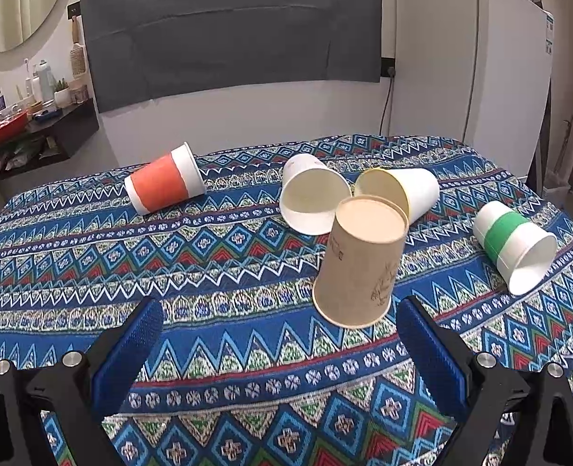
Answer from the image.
Prompt: What depth does the camera see the white fridge located at x=466, y=66 at, in millimeters? Roughly is fine.
Response: Approx. 662 millimeters

Prompt: Distance, the white fridge located at x=466, y=66 to the brown paper cup located at x=361, y=261, in millimeters? Roughly is fine.
Response: Approx. 882 millimeters

Prompt: From where this photo was taken, how far away is the patterned tablecloth located at x=231, y=381, in millimeters? Roughly is fine.
Response: Approx. 184 millimeters

Prompt: For the brown paper cup located at x=361, y=261 and the surface at x=391, y=197, whose distance to the camera is larger?
Response: The surface at x=391, y=197

Prompt: Is the gap between the camera and the surface at x=469, y=243 smaller than 600 millimeters?
Response: Yes

Prompt: The surface at x=496, y=182 or the surface at x=267, y=400: which one is nearer the camera?
Response: The surface at x=267, y=400

Prompt: At what distance from the camera does the surface at x=317, y=302 appear, in millimeters? Roughly is fine.
Response: Approx. 235 millimeters

